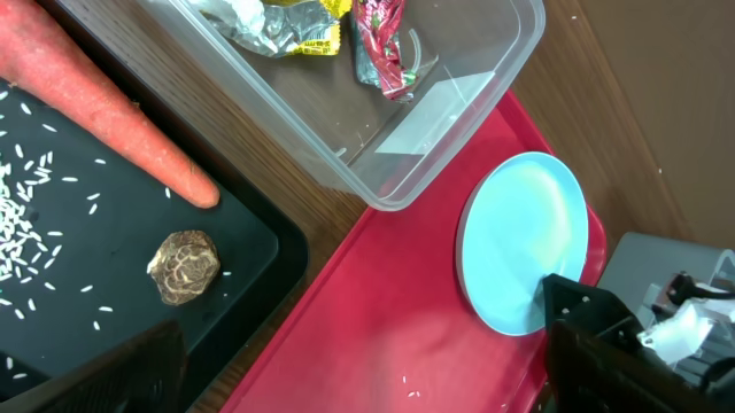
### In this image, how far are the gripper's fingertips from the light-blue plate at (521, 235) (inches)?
approx. 13.4in

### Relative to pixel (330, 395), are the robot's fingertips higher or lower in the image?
higher

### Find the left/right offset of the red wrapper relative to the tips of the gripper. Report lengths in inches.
right by 0.8in

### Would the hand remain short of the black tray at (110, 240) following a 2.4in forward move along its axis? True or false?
true

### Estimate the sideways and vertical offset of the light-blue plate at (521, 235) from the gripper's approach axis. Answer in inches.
right by 6.4in; down by 5.0in

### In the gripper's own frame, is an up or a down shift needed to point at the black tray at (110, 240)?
down

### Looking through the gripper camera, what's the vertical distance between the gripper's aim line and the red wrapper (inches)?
up by 1.4in

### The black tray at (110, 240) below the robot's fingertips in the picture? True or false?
false

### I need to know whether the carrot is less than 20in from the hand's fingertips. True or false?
true

